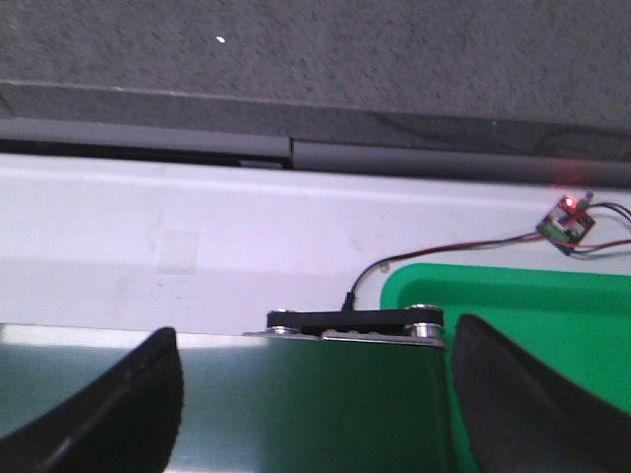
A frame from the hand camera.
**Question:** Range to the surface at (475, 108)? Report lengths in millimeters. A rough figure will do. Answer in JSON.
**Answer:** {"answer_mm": 377}

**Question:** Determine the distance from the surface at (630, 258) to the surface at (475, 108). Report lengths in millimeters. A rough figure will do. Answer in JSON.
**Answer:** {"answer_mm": 189}

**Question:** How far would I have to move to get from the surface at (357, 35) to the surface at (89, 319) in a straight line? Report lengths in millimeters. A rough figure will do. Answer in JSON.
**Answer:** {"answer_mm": 316}

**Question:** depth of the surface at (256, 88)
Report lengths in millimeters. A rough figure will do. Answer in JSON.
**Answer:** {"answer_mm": 379}

